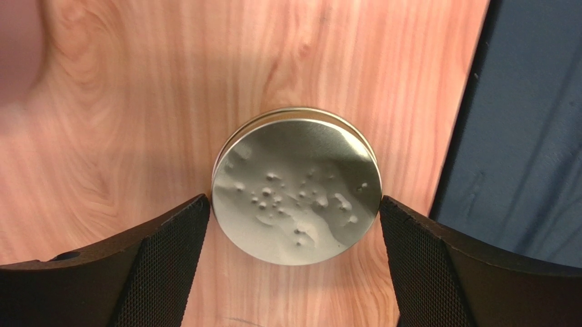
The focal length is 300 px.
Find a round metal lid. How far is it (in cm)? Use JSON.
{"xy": [298, 184], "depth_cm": 13.8}
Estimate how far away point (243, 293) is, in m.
0.184
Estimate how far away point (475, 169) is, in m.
0.152
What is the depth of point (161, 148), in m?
0.141
